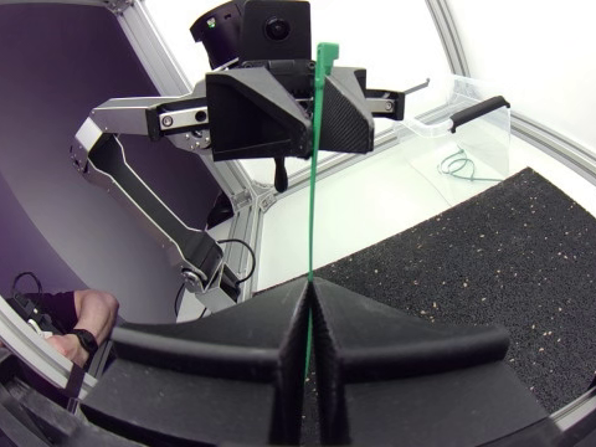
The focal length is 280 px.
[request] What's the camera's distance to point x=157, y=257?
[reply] 1.638m or so.
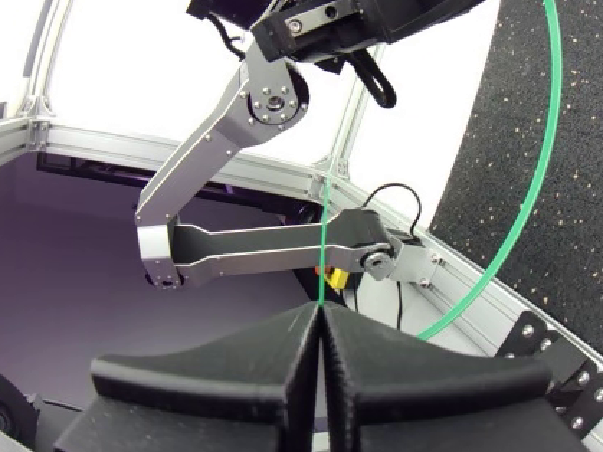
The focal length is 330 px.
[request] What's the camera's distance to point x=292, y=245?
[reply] 0.414m or so.
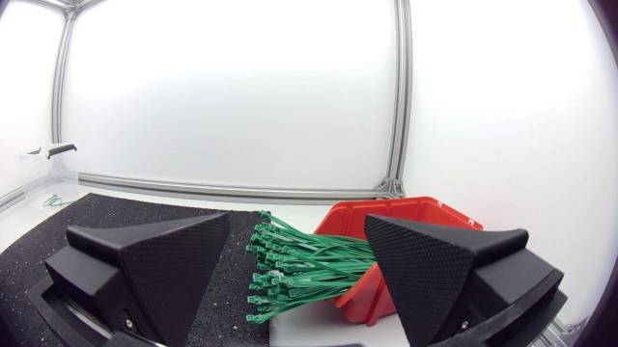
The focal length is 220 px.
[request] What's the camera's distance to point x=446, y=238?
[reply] 0.055m or so.
